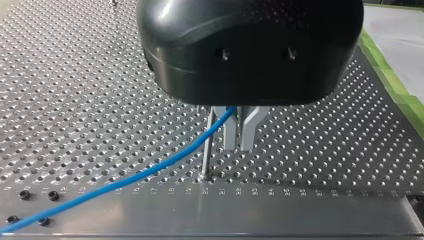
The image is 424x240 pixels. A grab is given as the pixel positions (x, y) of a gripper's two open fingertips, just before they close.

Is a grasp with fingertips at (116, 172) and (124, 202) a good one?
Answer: Yes

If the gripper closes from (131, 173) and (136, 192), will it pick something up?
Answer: Yes

